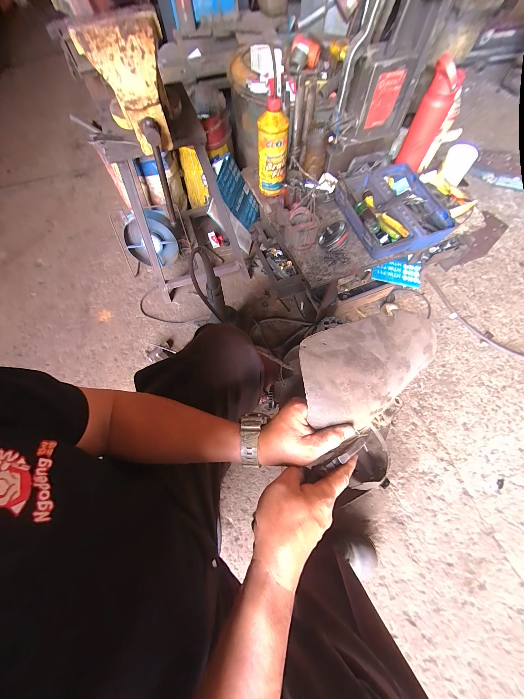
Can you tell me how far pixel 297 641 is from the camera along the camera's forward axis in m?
0.32

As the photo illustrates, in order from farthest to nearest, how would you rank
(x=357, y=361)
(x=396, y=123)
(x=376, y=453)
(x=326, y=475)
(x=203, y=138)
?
(x=396, y=123)
(x=376, y=453)
(x=203, y=138)
(x=357, y=361)
(x=326, y=475)

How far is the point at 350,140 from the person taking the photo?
2.443ft

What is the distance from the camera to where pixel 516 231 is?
1.13m

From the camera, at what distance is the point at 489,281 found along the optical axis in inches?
39.76

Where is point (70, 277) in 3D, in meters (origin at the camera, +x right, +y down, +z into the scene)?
(-0.850, -0.317, 1.034)

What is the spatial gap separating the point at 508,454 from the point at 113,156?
4.606 ft

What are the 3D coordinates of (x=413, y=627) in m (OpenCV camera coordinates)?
(0.377, 0.690, 0.580)

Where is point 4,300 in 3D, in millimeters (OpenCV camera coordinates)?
(-1132, -217, 1024)

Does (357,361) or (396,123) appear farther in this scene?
(396,123)

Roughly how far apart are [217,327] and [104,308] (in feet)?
2.58

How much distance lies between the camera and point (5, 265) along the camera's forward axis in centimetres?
110.4

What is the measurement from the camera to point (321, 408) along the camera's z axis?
0.29m

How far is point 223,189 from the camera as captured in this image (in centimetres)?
91.3

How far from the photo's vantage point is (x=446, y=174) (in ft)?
2.47

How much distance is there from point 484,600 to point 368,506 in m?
0.33

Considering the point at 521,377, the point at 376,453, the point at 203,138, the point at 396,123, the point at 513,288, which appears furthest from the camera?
the point at 513,288

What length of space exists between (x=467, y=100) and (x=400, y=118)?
182.2 cm

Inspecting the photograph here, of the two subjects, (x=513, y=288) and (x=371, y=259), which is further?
(x=513, y=288)

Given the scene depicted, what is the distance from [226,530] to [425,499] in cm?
58.8

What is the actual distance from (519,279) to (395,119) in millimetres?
864

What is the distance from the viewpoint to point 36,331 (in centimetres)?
91.0

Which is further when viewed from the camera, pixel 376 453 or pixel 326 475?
pixel 376 453
